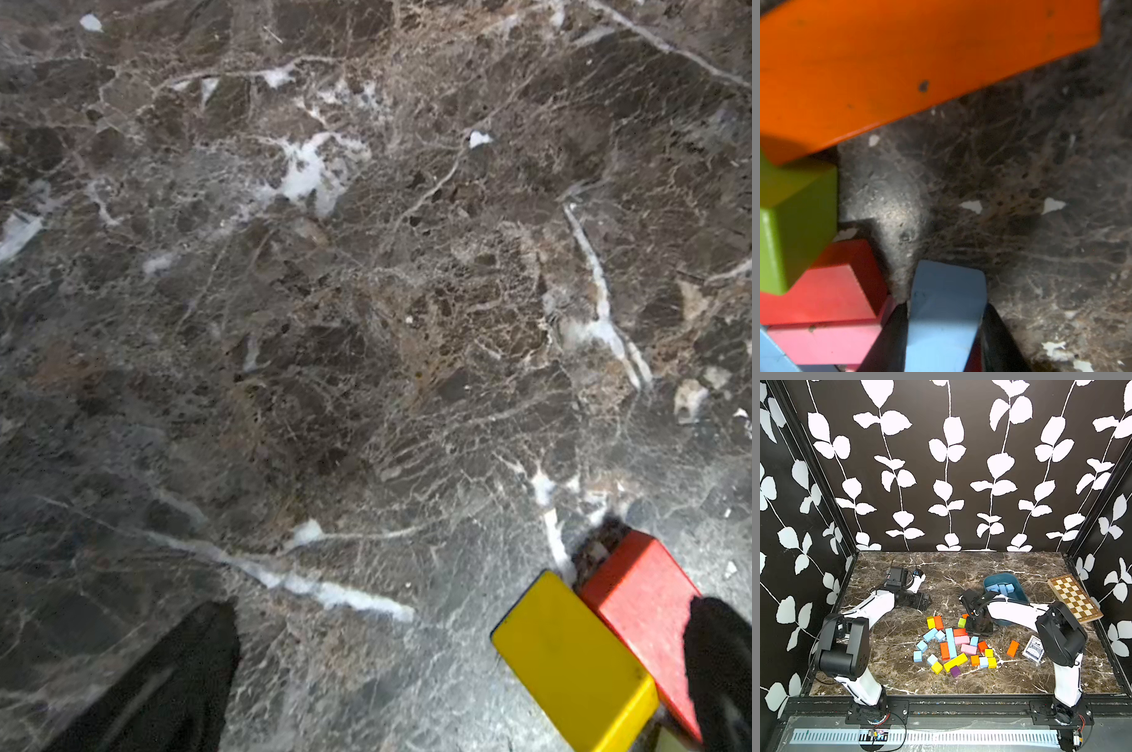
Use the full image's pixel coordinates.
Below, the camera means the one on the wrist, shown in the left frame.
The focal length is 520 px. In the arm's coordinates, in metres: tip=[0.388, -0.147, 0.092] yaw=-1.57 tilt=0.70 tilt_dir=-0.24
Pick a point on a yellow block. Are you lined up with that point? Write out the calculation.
Yellow block: pixel (573, 667)
Going straight down, the gripper lands at: (407, 544)
Error right in the picture ≈ 0.049 m
Error up in the picture ≈ -0.032 m
Picture right, in the arm's axes = (cos(yaw), sin(yaw)) = (cos(-1.57), sin(-1.57)) = (0.001, -1.000)
Picture up, in the arm's axes = (-sin(yaw), cos(yaw)) = (1.000, 0.001)
Move = error right × picture right + error up × picture up = 0.049 × (0.001, -1.000) + (-0.032) × (1.000, 0.001) = (-0.032, -0.049) m
Goal = tip + move = (0.388, -0.147) + (-0.032, -0.049) = (0.356, -0.196) m
Length of the move = √((-0.032)² + (-0.049)²) = 0.059 m
Lined up (within 0.02 m)? 0.059 ≥ 0.02, so no
